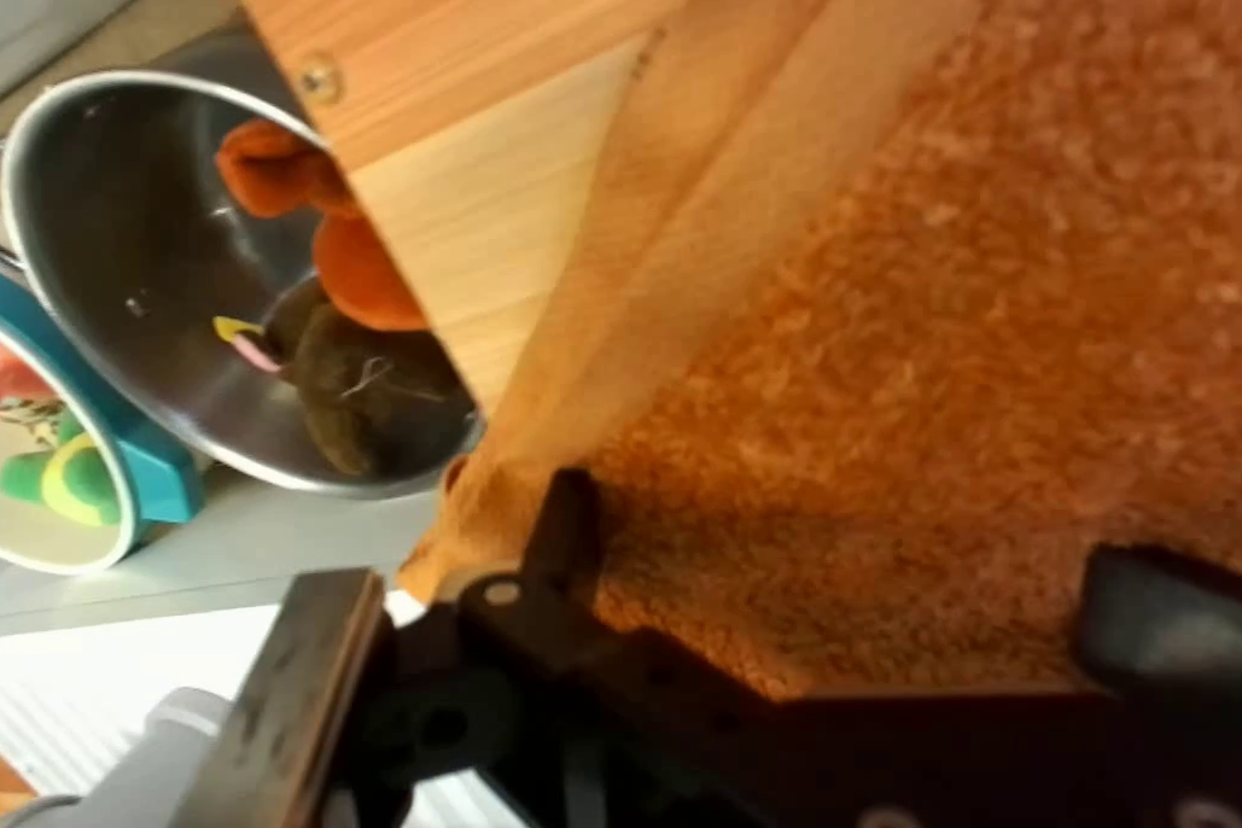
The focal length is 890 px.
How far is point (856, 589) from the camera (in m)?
0.135
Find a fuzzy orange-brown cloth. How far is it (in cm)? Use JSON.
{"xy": [1105, 334], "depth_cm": 11.2}
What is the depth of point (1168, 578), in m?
0.114
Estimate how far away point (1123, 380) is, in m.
0.114
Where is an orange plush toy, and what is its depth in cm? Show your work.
Position in the image: (279, 171)
Opposite edges: (236, 128), (423, 329)
Apparent size = sqrt((423 - 236)**2 + (329 - 128)**2) = 275 px
True size ~ 6.3 cm
Depth = focal length * true size / apparent size = 890 * 6.3 / 275 = 20.4 cm
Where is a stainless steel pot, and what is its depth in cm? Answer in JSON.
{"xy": [145, 256], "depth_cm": 25.4}
